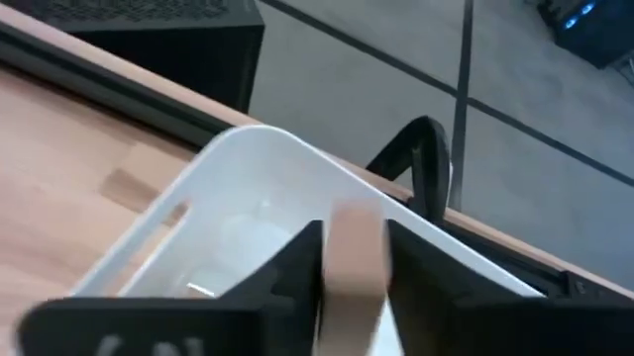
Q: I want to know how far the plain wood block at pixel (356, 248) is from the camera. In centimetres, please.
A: 8.4 centimetres
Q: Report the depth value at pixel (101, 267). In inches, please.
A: 3.8 inches
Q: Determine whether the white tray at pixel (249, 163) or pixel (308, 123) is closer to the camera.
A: the white tray at pixel (249, 163)
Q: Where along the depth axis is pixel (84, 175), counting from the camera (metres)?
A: 0.182 metres
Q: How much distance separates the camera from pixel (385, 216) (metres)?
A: 0.145 metres
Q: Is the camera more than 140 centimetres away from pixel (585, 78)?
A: yes
